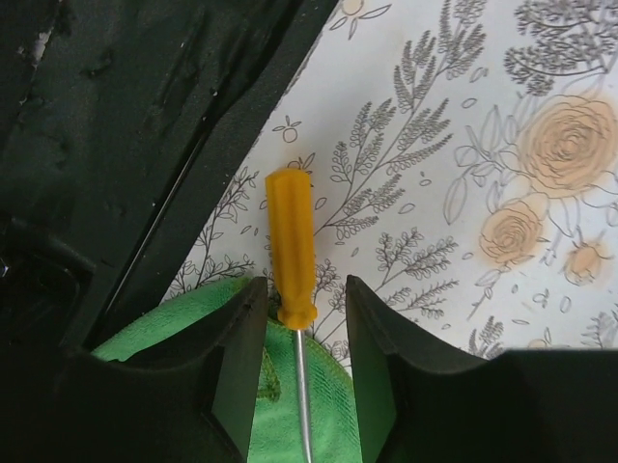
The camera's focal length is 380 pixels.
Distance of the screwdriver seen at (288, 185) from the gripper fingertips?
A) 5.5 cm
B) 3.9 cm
B
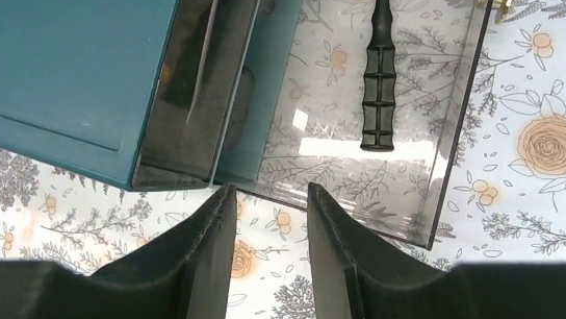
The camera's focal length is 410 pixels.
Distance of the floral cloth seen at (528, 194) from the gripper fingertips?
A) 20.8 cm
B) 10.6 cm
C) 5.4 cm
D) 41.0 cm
A
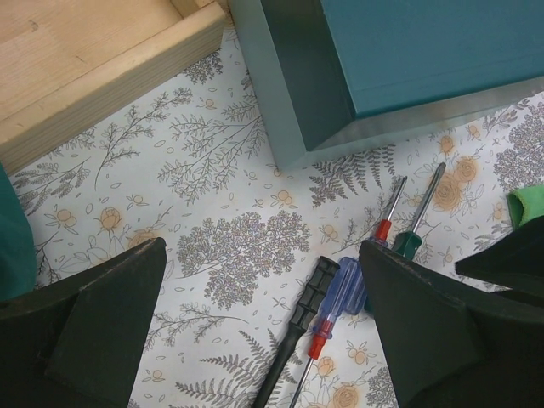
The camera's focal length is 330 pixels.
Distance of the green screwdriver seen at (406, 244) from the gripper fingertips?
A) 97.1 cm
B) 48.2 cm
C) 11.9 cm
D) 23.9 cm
D
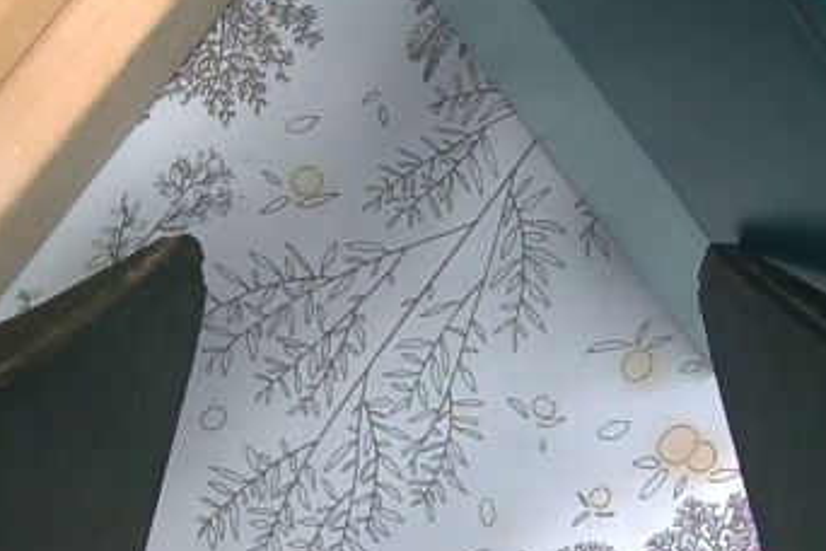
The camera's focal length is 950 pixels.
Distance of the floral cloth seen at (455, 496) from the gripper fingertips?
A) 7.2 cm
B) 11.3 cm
B
